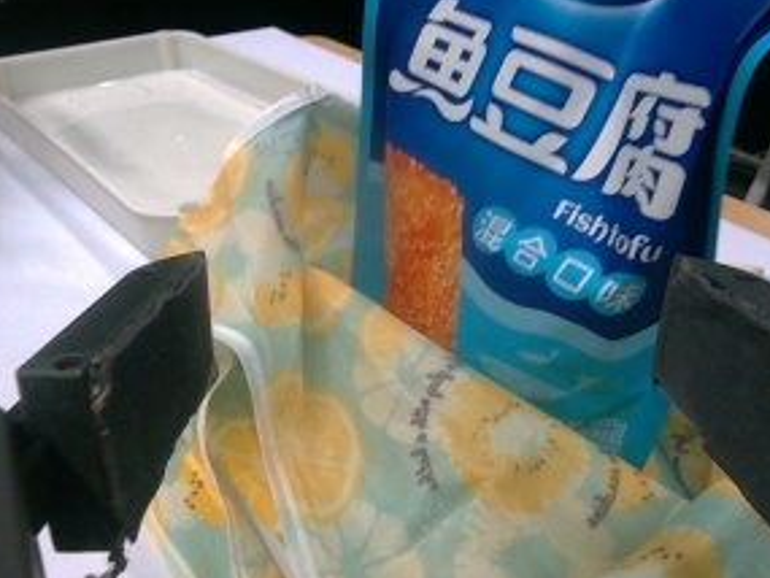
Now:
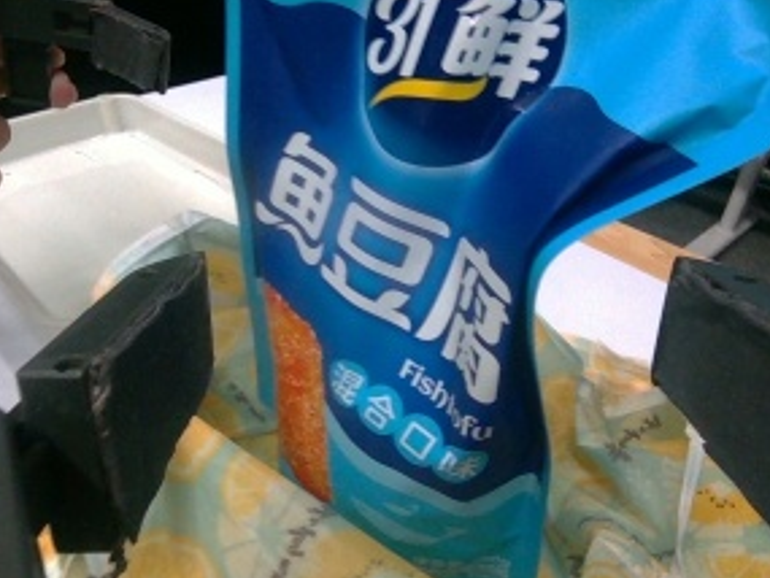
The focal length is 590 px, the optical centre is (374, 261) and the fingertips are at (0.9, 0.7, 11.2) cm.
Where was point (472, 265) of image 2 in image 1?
[648, 93]
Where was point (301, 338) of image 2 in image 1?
[436, 199]
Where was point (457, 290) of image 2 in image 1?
[625, 124]
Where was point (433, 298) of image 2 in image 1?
[593, 139]
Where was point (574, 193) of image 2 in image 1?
out of view
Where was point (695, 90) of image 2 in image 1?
out of view
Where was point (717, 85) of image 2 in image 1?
out of view
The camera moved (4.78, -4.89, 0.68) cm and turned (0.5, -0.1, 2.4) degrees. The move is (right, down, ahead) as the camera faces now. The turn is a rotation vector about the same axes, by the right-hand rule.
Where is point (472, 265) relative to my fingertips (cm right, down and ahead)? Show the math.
In image 1: (648, 93)
Lens distortion: small
Without the rotation = (648, 93) rotated by (-0.5, 0.1, -2.4) degrees = (641, 87)
Parallax in y = 87 - 265 = -178 px
Pixels from centre = 87 - 261 = -174 px
Depth = (focal length · move down - pixels from centre · move ahead) / parallax = (590 · (-4.89) - (-174) · 0.68) / (-178) = (-2885.1 - (-118.32)) / (-178) = -2766.78 / (-178) = 15.5 cm
Right of the camera = (x - centre x) · depth / focal length = (472 - 374) · 15.5 / 590 = 2.6 cm
Down from the camera = (y - centre y) · depth / focal length = (265 - 261) · 15.5 / 590 = 0.1 cm
From the fingertips = (right, down, depth) - fingertips = (2.6, 0.1, 15.5) - (0.9, 0.7, 11.2) = (1.7, -0.6, 4.3) cm
Is that point where the fingertips would close? no
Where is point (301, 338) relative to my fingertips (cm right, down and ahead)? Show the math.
In image 1: (436, 199)
Lens distortion: small
Without the rotation = (436, 199) rotated by (-0.5, 0.1, -2.4) degrees = (434, 202)
Parallax in y = 202 - 338 = -136 px
Pixels from centre = 202 - 261 = -59 px
Depth = (focal length · move down - pixels from centre · move ahead) / parallax = (590 · (-4.89) - (-59) · 0.68) / (-136) = (-2885.1 - (-40.12)) / (-136) = -2844.98 / (-136) = 20.9 cm
Right of the camera = (x - centre x) · depth / focal length = (301 - 374) · 20.9 / 590 = -2.6 cm
Down from the camera = (y - centre y) · depth / focal length = (338 - 261) · 20.9 / 590 = 2.7 cm
From the fingertips = (right, down, depth) - fingertips = (-2.6, 2.7, 20.9) - (0.9, 0.7, 11.2) = (-3.5, 2.0, 9.7) cm
Is that point where the fingertips would close? no
